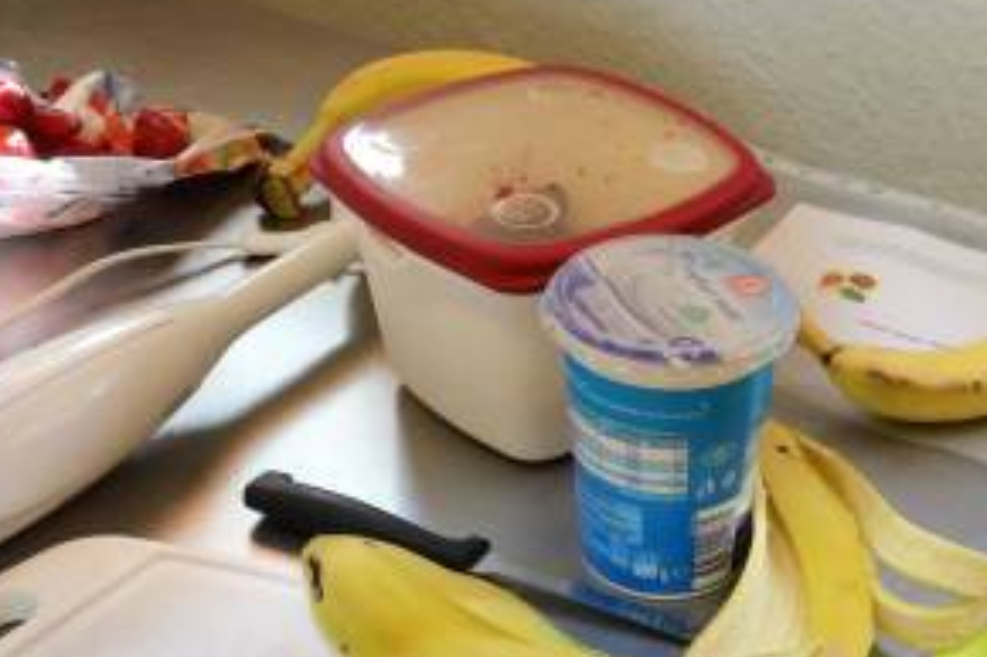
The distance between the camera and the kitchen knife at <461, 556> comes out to 836 mm.
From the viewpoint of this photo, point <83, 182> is 1006 mm away.
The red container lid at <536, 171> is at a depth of 909 mm.
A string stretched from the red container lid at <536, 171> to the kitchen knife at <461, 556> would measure 173 mm.
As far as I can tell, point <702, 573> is 837 mm from the camera.
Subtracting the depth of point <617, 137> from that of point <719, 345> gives -137 mm.
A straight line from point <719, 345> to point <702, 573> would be 96 mm long.
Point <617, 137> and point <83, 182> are 251 mm apart.
